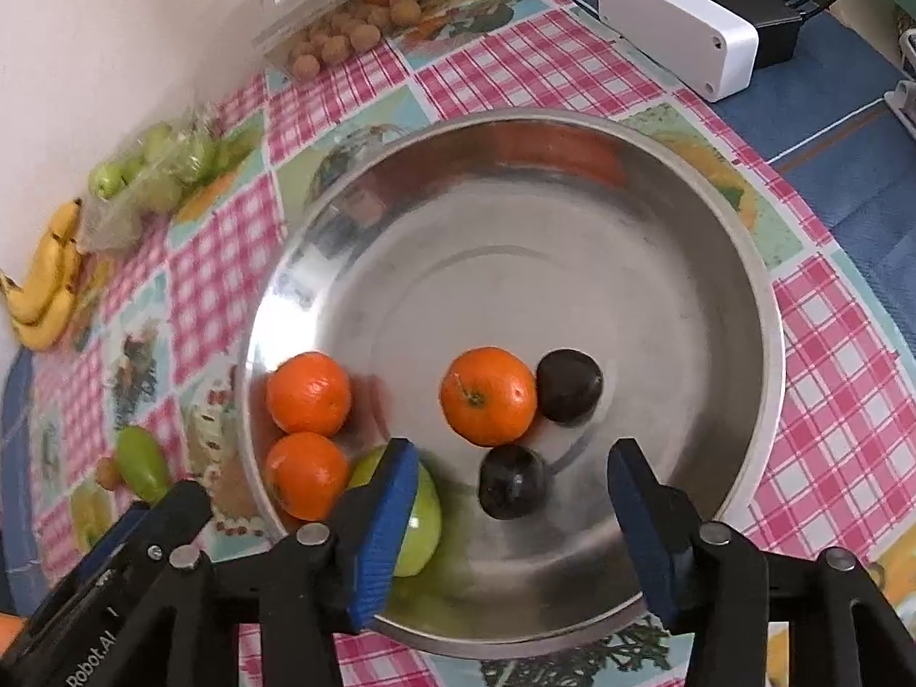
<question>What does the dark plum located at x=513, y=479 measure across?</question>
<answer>About 2.4 centimetres</answer>
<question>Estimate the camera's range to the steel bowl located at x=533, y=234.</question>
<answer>About 20.3 centimetres</answer>
